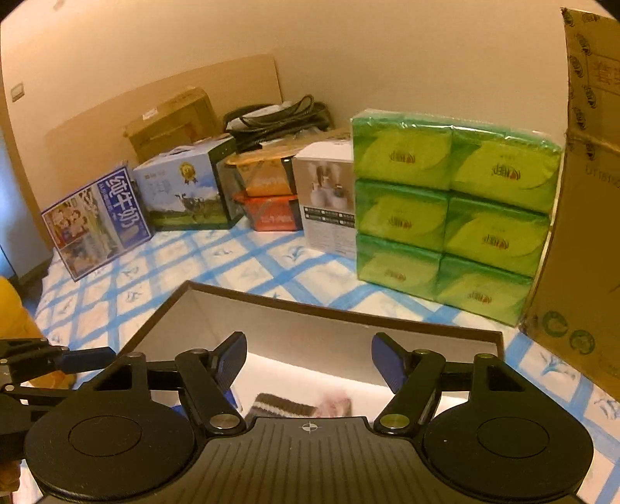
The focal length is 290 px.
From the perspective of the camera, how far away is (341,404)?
0.29 meters

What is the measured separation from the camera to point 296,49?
1.19m

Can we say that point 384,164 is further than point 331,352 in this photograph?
Yes

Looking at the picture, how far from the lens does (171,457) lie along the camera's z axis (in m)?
0.04

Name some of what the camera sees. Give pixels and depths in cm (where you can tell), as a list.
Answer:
- pink-and-red wrapper [337, 401]: 29.8 cm
- striped sock cuff [285, 405]: 28.8 cm
- tall corrugated carton [581, 240]

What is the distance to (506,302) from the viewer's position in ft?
1.05

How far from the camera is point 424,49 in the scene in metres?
0.70

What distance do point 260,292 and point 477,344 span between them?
0.35 metres

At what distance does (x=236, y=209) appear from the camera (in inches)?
27.69

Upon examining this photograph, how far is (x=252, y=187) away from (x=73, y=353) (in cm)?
49.0

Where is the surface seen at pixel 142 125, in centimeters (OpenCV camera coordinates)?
(-75.2, -64.6, 104.2)

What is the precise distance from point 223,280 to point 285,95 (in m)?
1.42

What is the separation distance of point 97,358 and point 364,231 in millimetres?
368

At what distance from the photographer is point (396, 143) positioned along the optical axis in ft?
1.05

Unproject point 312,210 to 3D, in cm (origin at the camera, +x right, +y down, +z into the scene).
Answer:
(0.7, -10.1, 50.2)

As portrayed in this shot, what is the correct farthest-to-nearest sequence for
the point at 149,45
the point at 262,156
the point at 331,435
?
the point at 149,45
the point at 262,156
the point at 331,435

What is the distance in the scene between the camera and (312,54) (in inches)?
44.14

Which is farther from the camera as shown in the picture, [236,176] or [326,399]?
[236,176]
